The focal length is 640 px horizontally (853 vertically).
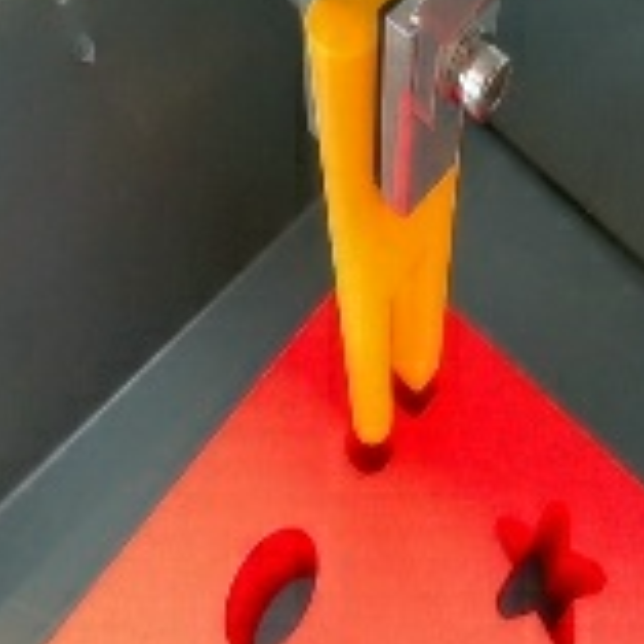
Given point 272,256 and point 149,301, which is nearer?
point 149,301

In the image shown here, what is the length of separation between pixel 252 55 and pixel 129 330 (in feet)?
0.38

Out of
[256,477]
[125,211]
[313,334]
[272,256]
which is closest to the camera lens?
[256,477]

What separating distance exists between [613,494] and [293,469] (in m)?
0.12

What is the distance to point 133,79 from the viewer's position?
10.67 inches

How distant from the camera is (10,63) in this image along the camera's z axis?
241 millimetres

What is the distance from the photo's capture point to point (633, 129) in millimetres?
311

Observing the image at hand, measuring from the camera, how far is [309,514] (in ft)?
0.78

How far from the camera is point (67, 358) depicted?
29.9cm

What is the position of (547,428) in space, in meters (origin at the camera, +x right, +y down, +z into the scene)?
(0.085, 0.030, 0.240)

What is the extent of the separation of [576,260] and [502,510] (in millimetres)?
138

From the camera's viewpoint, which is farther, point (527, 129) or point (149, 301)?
point (527, 129)

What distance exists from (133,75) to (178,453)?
130mm

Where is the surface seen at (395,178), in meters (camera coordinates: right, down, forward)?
(0.015, -0.023, 0.132)

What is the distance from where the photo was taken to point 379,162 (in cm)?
13.7

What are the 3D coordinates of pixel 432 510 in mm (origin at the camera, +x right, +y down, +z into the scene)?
(40, 51, 233)

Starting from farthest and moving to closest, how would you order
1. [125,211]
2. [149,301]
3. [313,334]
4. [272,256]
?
1. [272,256]
2. [149,301]
3. [125,211]
4. [313,334]

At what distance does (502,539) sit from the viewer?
0.23 metres

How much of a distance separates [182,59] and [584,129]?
0.676 ft

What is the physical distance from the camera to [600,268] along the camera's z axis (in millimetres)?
321

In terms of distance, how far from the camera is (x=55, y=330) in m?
0.29

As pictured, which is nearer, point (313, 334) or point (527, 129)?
point (313, 334)
